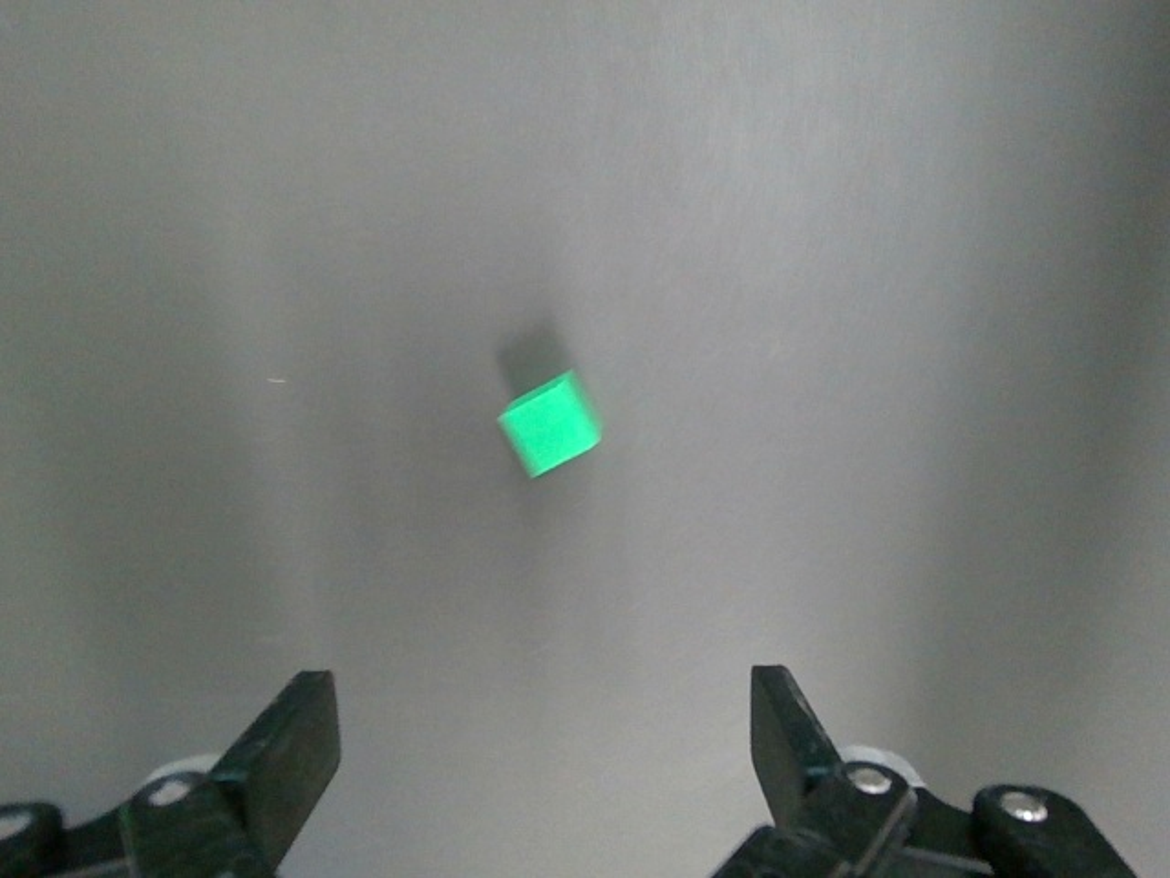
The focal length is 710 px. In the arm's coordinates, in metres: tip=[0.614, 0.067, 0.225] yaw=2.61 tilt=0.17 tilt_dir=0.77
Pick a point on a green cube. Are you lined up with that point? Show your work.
Green cube: pixel (551, 425)
Going straight down, the gripper lands at: (590, 456)
Offset right in the picture ≈ -0.018 m
Offset up in the picture ≈ 0.024 m
Picture right, in the arm's axes = (cos(yaw), sin(yaw)) = (cos(2.61), sin(2.61)) = (-0.862, 0.507)
Picture up, in the arm's axes = (-sin(yaw), cos(yaw)) = (-0.507, -0.862)
Move = offset right × picture right + offset up × picture up = -0.018 × (-0.862, 0.507) + 0.024 × (-0.507, -0.862) = (0.003, -0.030) m
New position = tip + move = (0.614, 0.067) + (0.003, -0.030) = (0.617, 0.037) m
Distance to move = √(0.003² + (-0.030)²) = 0.030 m
Lined up (within 0.02 m)? 0.030 ≥ 0.02, so no
